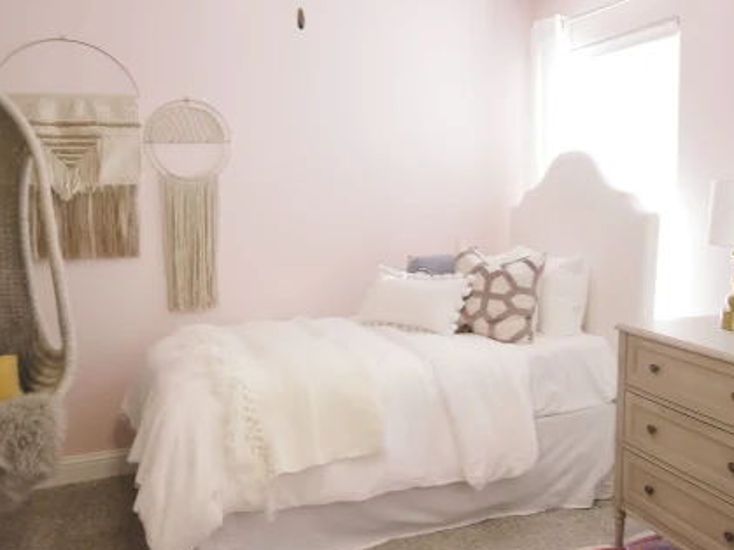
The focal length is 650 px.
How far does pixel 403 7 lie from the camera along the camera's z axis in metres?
3.55

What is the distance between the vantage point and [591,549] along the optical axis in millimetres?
2471

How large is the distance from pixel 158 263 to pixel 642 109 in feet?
8.13

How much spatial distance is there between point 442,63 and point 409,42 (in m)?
0.23

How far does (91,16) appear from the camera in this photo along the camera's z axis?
3.02 metres

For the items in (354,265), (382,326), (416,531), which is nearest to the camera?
(416,531)

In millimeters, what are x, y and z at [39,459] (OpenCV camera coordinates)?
(-932, 522, 1884)

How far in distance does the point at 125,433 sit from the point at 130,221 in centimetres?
105

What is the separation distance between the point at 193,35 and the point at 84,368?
172cm

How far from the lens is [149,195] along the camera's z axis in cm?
320

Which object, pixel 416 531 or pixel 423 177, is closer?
pixel 416 531

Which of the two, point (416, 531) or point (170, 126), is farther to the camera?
point (170, 126)

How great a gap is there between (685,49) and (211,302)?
8.19 feet

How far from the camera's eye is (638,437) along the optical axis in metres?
2.34

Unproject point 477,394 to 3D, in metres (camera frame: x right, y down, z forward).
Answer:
(0.42, 0.45, 2.50)

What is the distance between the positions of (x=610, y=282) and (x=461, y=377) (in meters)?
0.90

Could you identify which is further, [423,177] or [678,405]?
[423,177]

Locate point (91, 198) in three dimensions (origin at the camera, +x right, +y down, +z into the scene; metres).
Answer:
(-1.31, -0.37, 3.08)

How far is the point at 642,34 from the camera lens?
2994 millimetres

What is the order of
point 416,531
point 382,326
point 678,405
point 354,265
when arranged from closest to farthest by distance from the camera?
point 678,405 → point 416,531 → point 382,326 → point 354,265

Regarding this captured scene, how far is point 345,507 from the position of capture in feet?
7.93

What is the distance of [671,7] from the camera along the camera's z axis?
281cm

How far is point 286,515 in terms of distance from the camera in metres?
2.33
